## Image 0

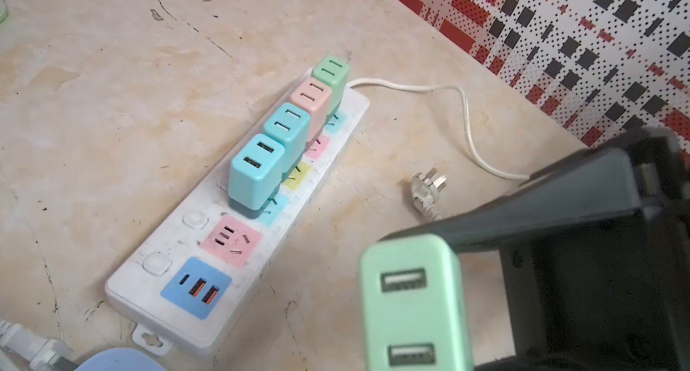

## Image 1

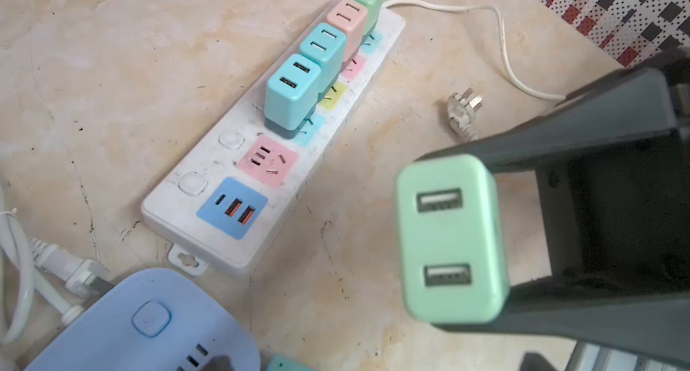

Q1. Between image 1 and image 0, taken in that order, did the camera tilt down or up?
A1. up

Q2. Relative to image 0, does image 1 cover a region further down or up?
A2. down

